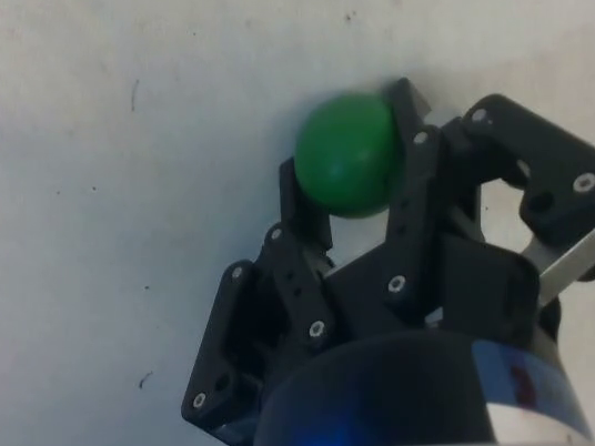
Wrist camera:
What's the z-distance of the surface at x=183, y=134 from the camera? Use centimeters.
25.9cm.
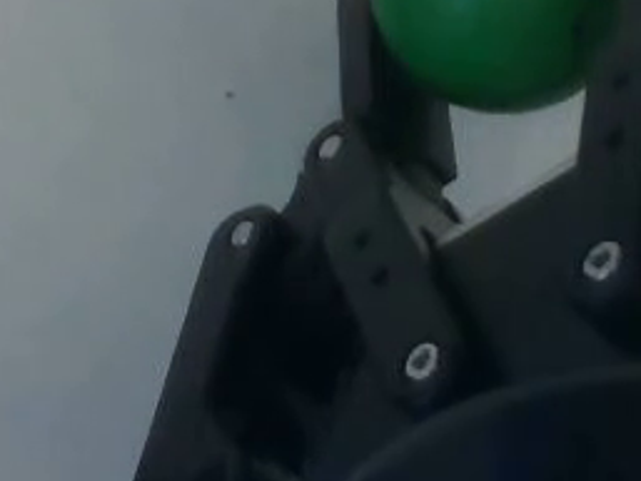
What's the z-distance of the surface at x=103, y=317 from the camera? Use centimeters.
46.4cm.
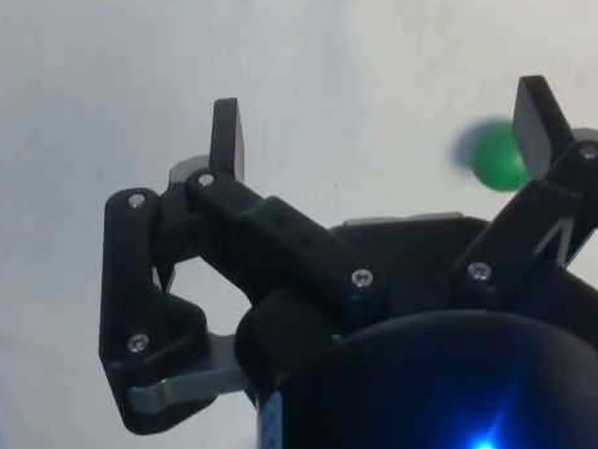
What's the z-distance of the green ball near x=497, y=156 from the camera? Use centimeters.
48.6cm.
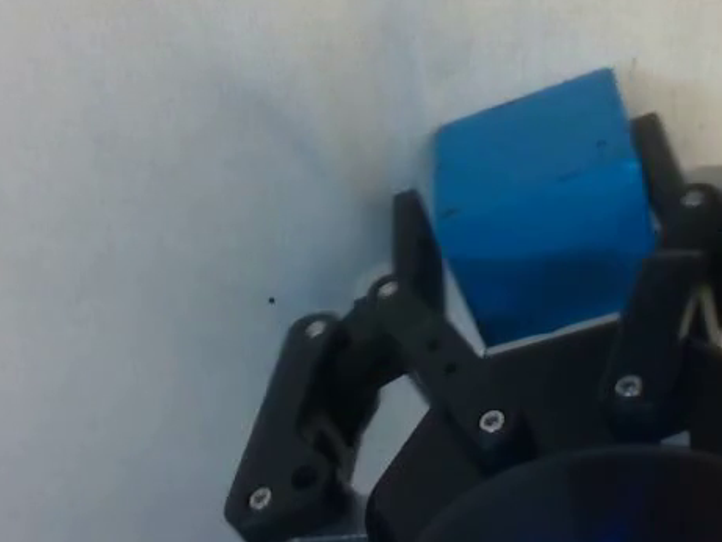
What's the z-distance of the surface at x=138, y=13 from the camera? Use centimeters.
25.7cm.
